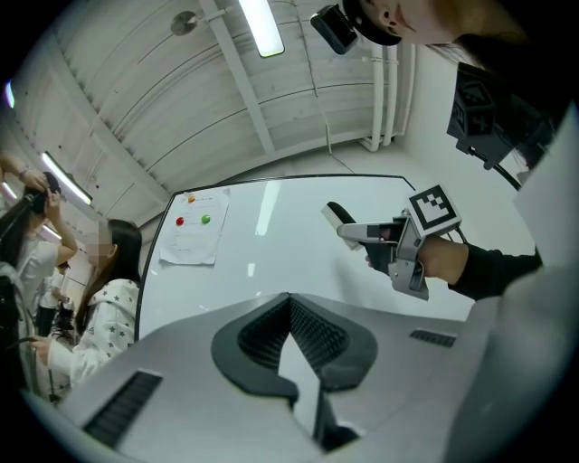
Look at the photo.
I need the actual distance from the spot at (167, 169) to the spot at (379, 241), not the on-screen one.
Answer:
229.2 cm
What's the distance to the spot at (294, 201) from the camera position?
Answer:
47.0 cm
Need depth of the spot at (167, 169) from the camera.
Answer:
138.2 cm
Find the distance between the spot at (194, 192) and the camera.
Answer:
49.2 cm
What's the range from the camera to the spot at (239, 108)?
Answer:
108.6 cm
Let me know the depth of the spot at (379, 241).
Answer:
19.4 cm
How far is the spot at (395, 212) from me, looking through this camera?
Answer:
48.0 cm
